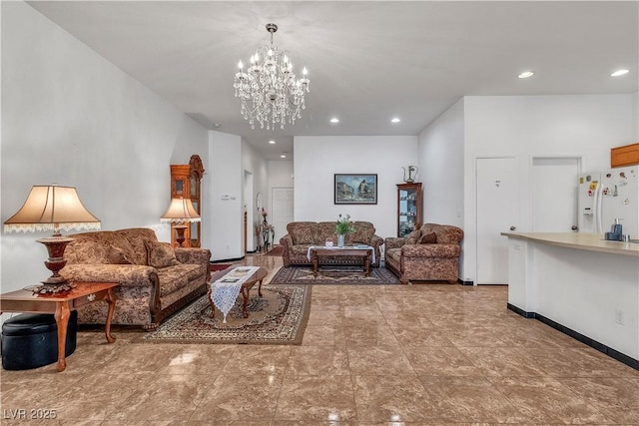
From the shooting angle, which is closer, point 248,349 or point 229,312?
point 248,349

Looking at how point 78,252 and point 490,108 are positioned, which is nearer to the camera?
point 78,252

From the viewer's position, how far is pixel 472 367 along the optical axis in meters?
2.27

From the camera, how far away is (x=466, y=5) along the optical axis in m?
2.61

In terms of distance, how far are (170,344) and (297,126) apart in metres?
4.79

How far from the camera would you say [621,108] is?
462 centimetres

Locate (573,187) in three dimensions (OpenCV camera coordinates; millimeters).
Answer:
(3994, -408, 4703)

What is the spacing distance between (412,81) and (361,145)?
119 inches

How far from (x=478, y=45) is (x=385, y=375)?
3429 mm

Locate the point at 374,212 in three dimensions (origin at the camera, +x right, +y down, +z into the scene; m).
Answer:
(1.33, -0.02, 7.16)

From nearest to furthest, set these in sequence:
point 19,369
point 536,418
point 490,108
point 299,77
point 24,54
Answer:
point 536,418, point 19,369, point 24,54, point 299,77, point 490,108

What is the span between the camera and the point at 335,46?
3.26 m

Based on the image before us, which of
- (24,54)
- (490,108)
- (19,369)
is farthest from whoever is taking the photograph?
(490,108)

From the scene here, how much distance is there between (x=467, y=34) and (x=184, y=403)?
3991 mm

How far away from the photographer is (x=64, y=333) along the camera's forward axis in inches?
87.8

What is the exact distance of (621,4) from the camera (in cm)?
258

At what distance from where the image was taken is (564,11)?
2.68m

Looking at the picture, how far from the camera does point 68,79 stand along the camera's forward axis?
3.11 meters

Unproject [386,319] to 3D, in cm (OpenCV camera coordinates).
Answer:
(74, 117, 328)

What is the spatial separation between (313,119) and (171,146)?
261cm

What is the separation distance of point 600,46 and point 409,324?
144 inches

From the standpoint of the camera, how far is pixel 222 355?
8.07ft

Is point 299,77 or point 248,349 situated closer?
point 248,349
